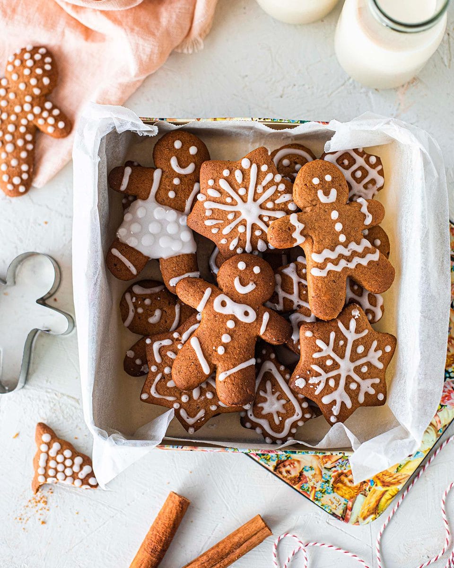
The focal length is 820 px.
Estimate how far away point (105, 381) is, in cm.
49.6
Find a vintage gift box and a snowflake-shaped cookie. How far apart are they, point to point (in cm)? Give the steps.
Vintage gift box: at (223, 431), depth ≈ 51.6 cm
Snowflake-shaped cookie: at (343, 364), depth ≈ 48.6 cm
Offset in the image plane ≈ 8.5 cm
Depth offset = 51.6 - 48.6 = 3.0 cm
Straight-line distance = sqrt(offset in the image plane^2 + depth offset^2) = sqrt(8.5^2 + 3.0^2) = 9.0 cm
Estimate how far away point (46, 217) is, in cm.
54.3
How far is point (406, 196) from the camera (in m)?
0.490
